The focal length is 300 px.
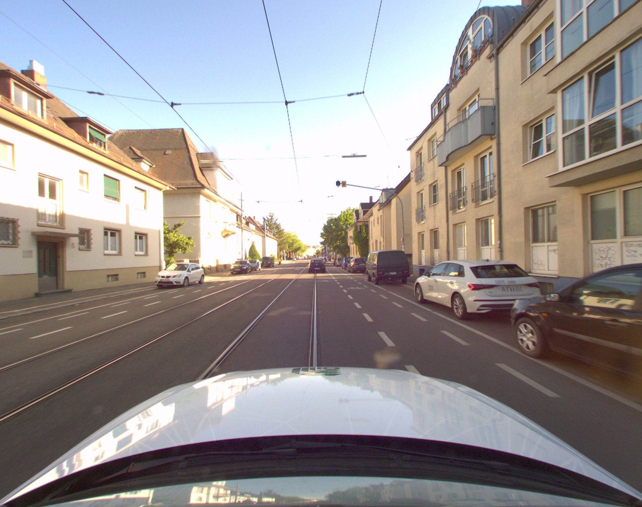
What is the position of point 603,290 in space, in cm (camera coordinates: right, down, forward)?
(331, 43, 358)

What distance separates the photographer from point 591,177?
706cm

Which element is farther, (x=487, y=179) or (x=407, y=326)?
(x=487, y=179)

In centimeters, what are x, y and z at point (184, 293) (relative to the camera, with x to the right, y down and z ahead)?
(-647, 185, 1369)

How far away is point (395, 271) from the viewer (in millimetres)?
15928

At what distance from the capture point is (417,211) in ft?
66.5

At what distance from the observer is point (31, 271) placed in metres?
11.4

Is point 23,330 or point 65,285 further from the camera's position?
point 65,285

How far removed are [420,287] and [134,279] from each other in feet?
56.0

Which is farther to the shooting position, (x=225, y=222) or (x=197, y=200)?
(x=225, y=222)

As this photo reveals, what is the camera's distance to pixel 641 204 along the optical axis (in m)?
6.69

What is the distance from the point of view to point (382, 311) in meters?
8.44

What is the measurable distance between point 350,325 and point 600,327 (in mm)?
4239

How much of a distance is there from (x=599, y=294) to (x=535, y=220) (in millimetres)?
7445

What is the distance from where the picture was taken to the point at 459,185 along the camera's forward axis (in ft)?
52.1

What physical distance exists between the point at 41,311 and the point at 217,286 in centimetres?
779

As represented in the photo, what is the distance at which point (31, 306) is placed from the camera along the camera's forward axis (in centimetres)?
975

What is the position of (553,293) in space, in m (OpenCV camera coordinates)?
(3.08, 0.53, 4.02)

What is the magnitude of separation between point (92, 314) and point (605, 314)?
1114 centimetres

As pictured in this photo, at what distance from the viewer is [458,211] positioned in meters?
15.0

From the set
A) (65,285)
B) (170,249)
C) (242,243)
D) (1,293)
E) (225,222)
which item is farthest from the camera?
(242,243)

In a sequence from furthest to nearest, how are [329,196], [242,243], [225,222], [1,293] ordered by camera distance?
[242,243]
[225,222]
[329,196]
[1,293]

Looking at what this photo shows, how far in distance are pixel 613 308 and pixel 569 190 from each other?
6.48 meters
